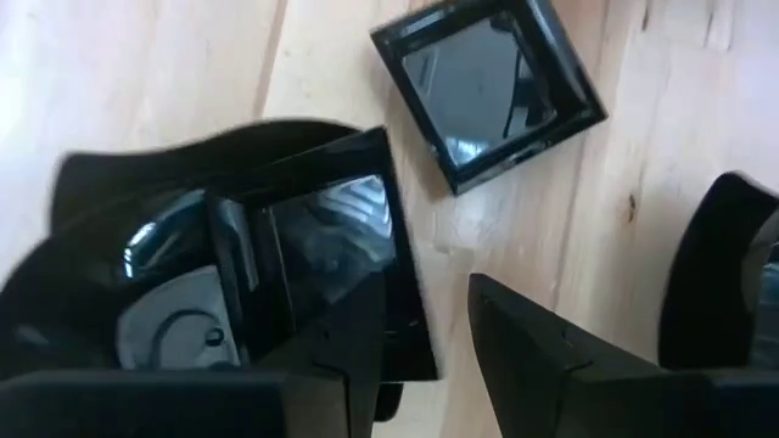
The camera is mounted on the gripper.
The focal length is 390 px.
Input: in the cam frame, jaws up or down toward the flat square plate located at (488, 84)
Output: Up
Input: If I'm looking through this camera, how far away is the flat square plate?
Output: 0.14 m
Input: What direction, left or right, puts the gripper in line with the flat square plate?
Output: Right
